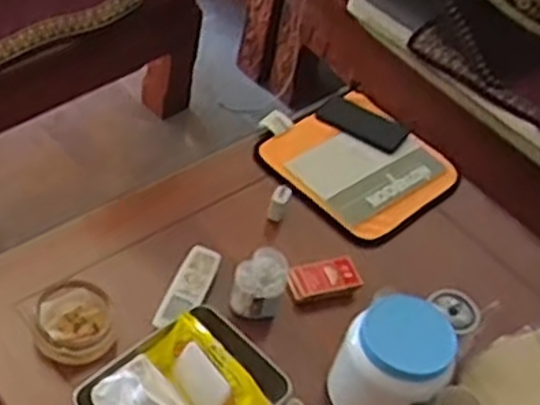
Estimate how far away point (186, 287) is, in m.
1.199
